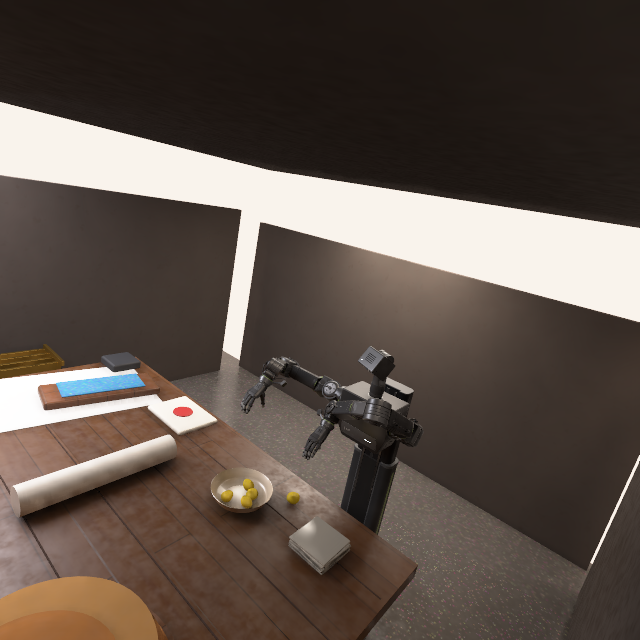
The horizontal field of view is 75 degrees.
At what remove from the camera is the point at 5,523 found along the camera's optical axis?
4.727ft

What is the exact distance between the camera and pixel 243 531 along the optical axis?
1.605 m

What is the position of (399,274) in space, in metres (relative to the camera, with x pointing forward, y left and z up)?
(3.530, -0.671, 0.384)

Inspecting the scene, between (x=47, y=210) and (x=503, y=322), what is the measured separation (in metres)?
3.375

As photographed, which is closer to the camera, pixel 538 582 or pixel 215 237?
pixel 538 582

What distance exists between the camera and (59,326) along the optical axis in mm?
3301

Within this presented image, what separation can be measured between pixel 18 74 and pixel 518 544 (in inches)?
148.62

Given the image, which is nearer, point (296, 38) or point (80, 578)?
point (296, 38)

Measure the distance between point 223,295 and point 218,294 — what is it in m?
0.069

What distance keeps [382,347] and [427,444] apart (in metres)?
0.894

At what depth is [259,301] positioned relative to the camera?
4.656 m

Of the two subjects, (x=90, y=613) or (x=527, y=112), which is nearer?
(x=527, y=112)

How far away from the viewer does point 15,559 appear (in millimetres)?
1324

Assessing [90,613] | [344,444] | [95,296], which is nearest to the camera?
[90,613]

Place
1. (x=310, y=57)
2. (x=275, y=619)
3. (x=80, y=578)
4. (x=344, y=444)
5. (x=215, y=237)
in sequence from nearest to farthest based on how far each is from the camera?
(x=310, y=57), (x=80, y=578), (x=275, y=619), (x=344, y=444), (x=215, y=237)

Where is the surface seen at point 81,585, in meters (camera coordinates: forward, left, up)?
(1.143, 0.652, -0.725)

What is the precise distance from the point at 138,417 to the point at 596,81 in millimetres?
2266

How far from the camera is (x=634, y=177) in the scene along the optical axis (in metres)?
1.114

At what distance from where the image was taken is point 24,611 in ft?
3.450

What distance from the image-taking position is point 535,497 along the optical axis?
300.5 cm

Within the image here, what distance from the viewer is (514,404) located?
119.61 inches

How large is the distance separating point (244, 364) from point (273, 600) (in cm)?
365.8

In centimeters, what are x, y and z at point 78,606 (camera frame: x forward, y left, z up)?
(108.8, 62.8, -74.5)
